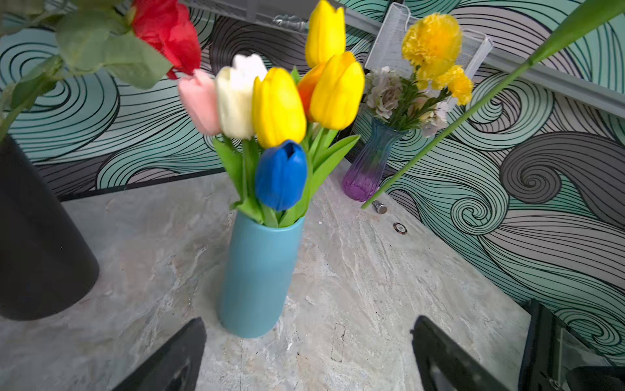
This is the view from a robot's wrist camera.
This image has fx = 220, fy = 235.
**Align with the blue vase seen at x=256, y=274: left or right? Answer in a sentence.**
Aligning the TCP with the blue vase seen at x=256, y=274 requires a shift to the left.

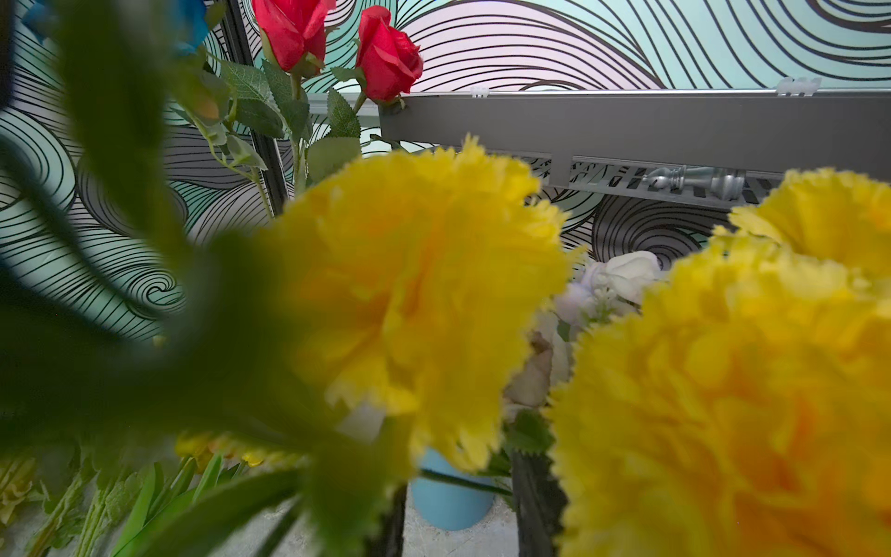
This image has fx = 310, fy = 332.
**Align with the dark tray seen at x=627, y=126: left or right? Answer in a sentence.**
Aligning the TCP with the dark tray seen at x=627, y=126 requires a shift to the right.

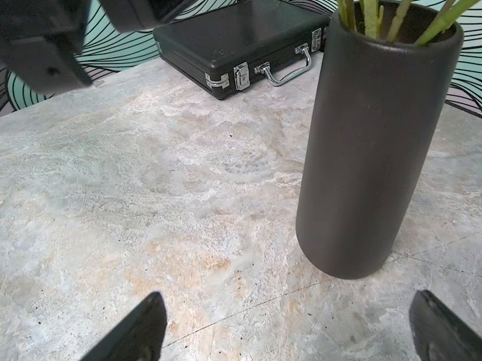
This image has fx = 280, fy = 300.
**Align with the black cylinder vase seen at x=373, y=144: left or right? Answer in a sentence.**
Aligning the TCP with the black cylinder vase seen at x=373, y=144 requires a shift to the right.

